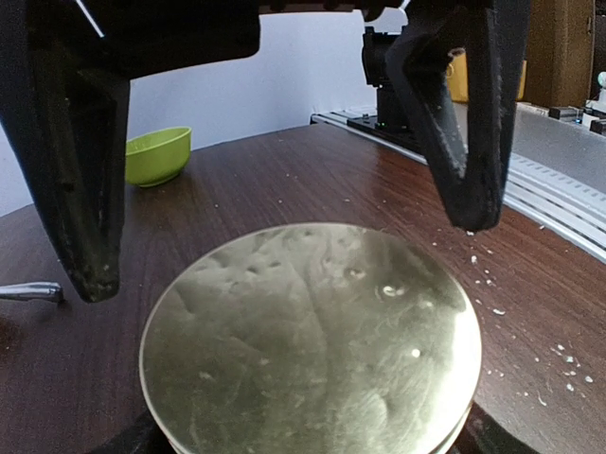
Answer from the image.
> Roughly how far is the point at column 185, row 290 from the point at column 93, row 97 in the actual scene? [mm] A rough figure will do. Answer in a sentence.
The point at column 185, row 290 and the point at column 93, row 97 are 65 mm apart.
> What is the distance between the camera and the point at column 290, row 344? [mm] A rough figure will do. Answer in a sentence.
The point at column 290, row 344 appears at a camera distance of 66 mm.
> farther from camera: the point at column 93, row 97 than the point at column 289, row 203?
nope
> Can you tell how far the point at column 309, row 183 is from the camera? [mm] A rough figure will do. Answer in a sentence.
The camera sees the point at column 309, row 183 at a depth of 307 mm.
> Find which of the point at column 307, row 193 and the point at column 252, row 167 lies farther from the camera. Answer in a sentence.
Looking at the point at column 307, row 193 and the point at column 252, row 167, the one further back is the point at column 252, row 167.
